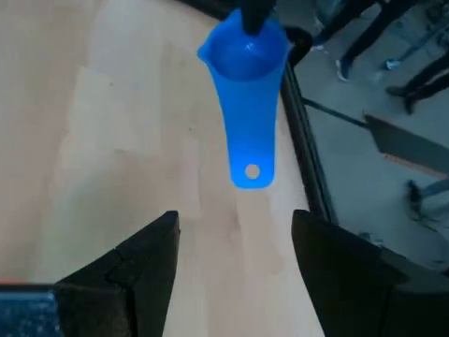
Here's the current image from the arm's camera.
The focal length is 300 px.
The light blue cup near (244, 59) is located 14.9 cm from the end effector's fingertips.
